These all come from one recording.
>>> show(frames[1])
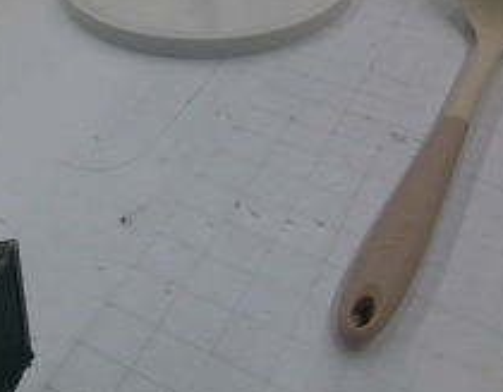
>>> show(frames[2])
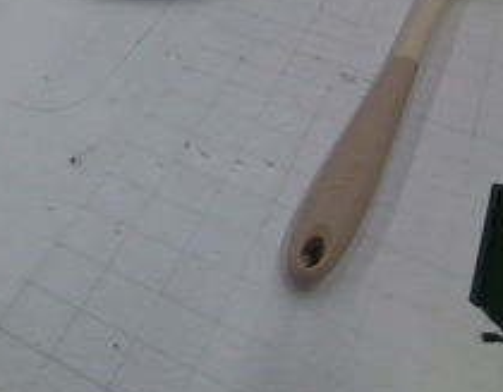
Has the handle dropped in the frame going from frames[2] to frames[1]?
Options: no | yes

yes

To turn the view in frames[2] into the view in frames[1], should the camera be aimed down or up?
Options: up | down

up

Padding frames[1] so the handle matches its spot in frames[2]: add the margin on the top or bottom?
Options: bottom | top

bottom

